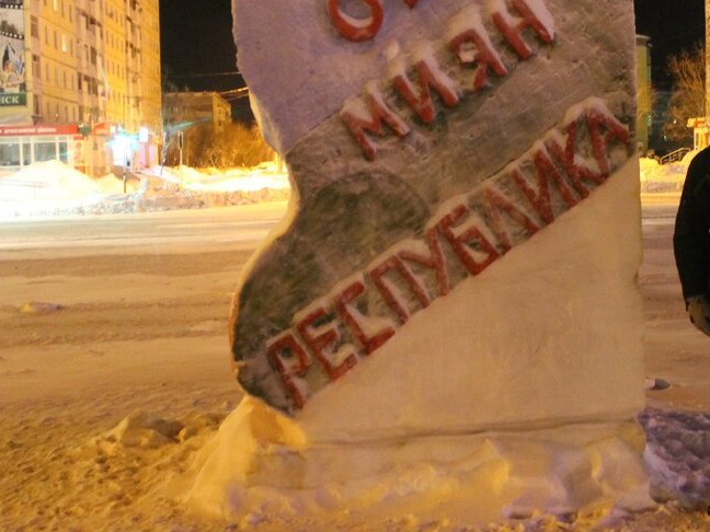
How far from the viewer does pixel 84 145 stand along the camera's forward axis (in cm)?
5788

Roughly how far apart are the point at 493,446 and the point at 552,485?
0.32 meters

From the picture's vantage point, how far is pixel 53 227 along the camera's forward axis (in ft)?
88.6

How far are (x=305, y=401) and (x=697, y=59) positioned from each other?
71589 millimetres

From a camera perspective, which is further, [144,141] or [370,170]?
[144,141]

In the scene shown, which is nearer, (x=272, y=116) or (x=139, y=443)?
(x=272, y=116)

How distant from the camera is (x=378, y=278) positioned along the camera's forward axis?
13.7 ft

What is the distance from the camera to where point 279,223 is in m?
4.41

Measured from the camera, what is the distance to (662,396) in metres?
6.15

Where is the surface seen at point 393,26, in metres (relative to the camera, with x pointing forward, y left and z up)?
(4.08, -0.17, 1.02)

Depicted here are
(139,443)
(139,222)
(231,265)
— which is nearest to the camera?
(139,443)

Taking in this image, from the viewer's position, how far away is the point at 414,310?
13.8ft

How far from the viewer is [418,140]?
13.6 ft

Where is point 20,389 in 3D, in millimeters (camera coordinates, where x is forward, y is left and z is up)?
(7175, 2382, -878)

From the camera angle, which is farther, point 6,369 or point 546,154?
point 6,369

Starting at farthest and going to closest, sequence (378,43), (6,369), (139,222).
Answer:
(139,222) > (6,369) > (378,43)

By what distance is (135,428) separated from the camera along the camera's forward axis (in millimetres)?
5414

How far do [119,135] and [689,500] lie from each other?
161 ft

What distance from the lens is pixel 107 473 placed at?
485 cm

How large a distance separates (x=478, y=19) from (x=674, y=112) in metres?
71.8

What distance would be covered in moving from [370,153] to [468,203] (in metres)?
0.48

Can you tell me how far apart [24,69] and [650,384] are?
59579 mm

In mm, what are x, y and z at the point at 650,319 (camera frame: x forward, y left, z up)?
(9409, -2940, -531)
